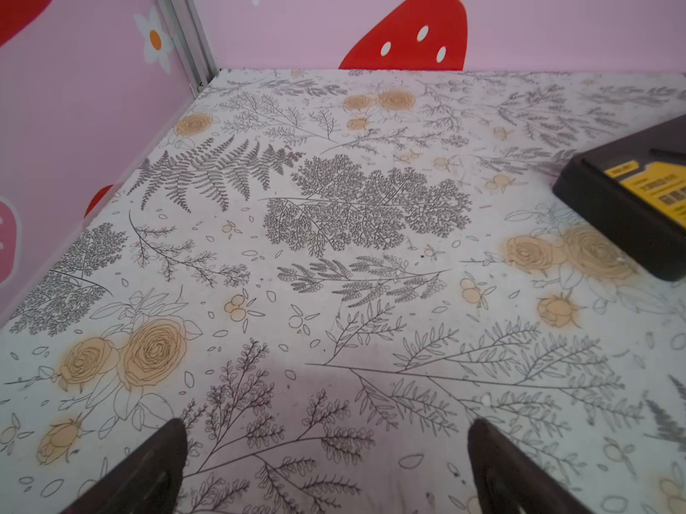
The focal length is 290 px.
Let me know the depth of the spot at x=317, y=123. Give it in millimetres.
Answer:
297 mm
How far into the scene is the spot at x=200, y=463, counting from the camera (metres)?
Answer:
0.130 m
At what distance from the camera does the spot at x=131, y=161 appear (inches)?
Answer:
12.9 in
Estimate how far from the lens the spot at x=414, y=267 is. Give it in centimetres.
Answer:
19.0 cm
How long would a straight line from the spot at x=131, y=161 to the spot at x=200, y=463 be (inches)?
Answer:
13.0 in
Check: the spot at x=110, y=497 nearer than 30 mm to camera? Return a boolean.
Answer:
false
